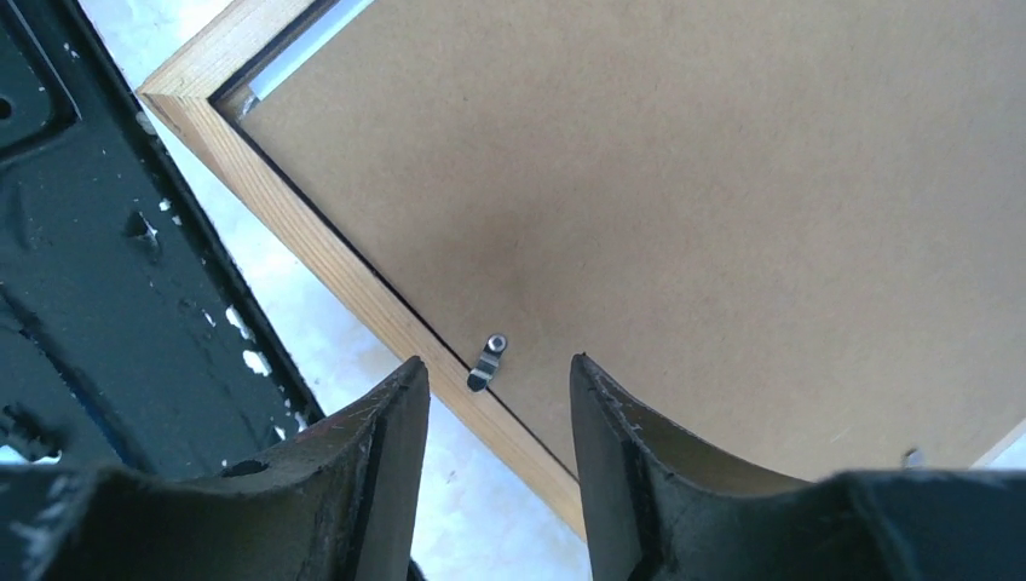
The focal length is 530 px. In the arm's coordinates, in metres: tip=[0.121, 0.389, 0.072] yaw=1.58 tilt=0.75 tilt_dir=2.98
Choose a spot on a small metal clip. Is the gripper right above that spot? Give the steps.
Small metal clip: at (485, 368)
Spot straight below the gripper: (482, 333)
Offset right in the image ≈ 0.001 m
Offset up in the image ≈ -0.013 m
Image right, in the arm's axes = (cos(yaw), sin(yaw)) = (cos(1.58), sin(1.58)) = (-0.009, 1.000)
Image up, in the arm's axes = (-sin(yaw), cos(yaw)) = (-1.000, -0.009)
Move = offset right · image right + offset up · image up = 0.001 · (-0.009, 1.000) + (-0.013) · (-1.000, -0.009) = (0.013, 0.001) m
New position = tip + move = (0.121, 0.389) + (0.013, 0.001) = (0.134, 0.390) m
Distance to move = √(0.013² + 0.001²) = 0.013 m
Lined up (within 0.02 m)? 0.013 < 0.02, so yes
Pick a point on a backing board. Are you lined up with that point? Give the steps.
Backing board: at (692, 190)
Spot straight below the gripper: (482, 333)
Offset right in the image ≈ 0.080 m
Offset up in the image ≈ 0.053 m
Image right, in the arm's axes = (cos(yaw), sin(yaw)) = (cos(1.58), sin(1.58)) = (-0.009, 1.000)
Image up, in the arm's axes = (-sin(yaw), cos(yaw)) = (-1.000, -0.009)
Move = offset right · image right + offset up · image up = 0.080 · (-0.009, 1.000) + 0.053 · (-1.000, -0.009) = (-0.054, 0.080) m
New position = tip + move = (0.121, 0.389) + (-0.054, 0.080) = (0.067, 0.469) m
Distance to move = √((-0.054)² + 0.080²) = 0.097 m
Lined up (within 0.02 m)? 0.097 ≥ 0.02, so no
